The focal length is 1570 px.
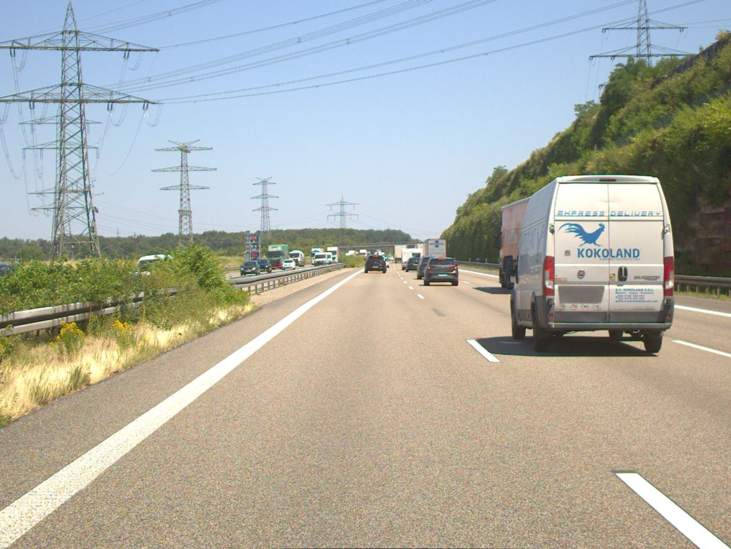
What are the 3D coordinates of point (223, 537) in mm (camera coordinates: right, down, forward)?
(-759, 1392, 8352)

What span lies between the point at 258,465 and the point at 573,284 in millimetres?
11957

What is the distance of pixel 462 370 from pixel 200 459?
9.53 m

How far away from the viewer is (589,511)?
9333mm

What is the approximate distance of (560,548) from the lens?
26.3 ft

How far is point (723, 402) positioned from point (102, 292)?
41.5 ft

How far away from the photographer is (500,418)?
14.5m

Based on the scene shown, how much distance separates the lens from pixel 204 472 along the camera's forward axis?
10.8 metres

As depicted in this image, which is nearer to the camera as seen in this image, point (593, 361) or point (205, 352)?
point (593, 361)

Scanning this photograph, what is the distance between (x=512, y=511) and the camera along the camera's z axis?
9.30m

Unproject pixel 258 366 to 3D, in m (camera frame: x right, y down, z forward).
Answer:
(-1.43, 1.21, 20.84)

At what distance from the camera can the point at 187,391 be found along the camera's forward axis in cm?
1709

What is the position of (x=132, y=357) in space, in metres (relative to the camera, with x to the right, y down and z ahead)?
(-3.11, 1.10, 20.95)

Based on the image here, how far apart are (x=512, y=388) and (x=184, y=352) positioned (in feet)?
24.6

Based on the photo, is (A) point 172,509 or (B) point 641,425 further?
(B) point 641,425

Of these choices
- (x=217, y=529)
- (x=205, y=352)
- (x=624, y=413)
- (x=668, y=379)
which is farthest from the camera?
(x=205, y=352)

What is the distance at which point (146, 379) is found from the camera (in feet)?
61.1

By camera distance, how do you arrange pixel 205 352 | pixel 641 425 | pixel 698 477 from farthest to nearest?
1. pixel 205 352
2. pixel 641 425
3. pixel 698 477

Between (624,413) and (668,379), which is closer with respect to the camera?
(624,413)

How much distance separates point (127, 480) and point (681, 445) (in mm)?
4687

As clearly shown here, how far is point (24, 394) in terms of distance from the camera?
49.6ft

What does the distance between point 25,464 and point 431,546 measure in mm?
4091

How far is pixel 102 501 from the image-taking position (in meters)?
9.51
